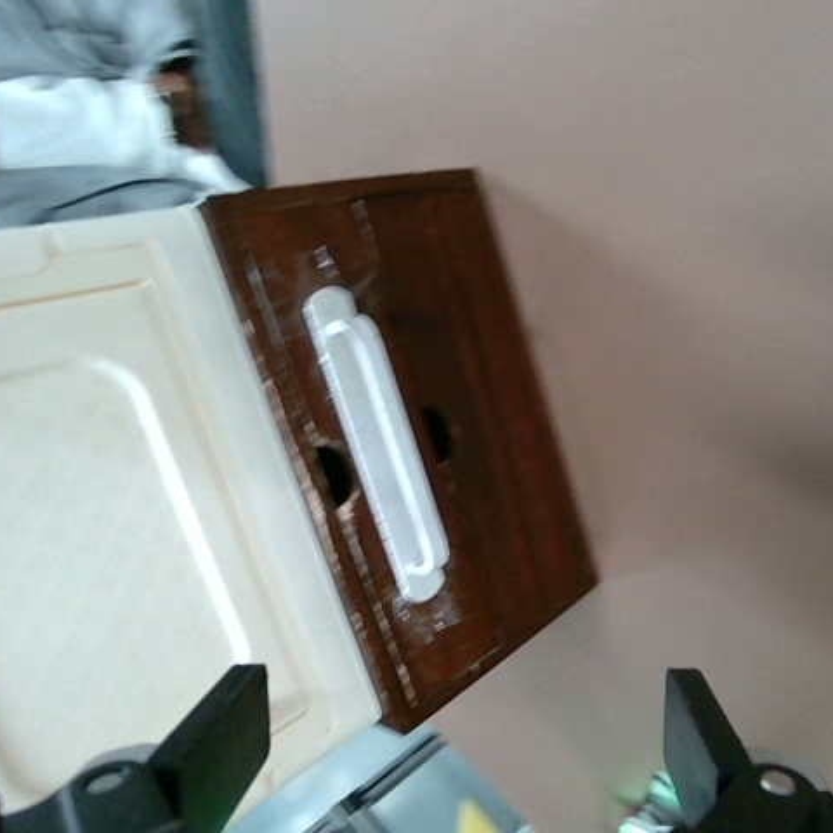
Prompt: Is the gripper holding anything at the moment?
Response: No, it looks empty

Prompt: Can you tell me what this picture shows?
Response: A robot gripper's view of a dark brown wooden piece with a white handle, next to a cream-coloured molded surface and a plain pale wall.

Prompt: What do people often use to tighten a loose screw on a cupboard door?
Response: A screwdriver

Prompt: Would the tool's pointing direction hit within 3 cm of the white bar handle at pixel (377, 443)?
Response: No

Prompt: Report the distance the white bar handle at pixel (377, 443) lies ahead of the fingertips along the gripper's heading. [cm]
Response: Roughly 26.9 cm

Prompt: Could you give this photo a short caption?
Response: White handle on dark wood

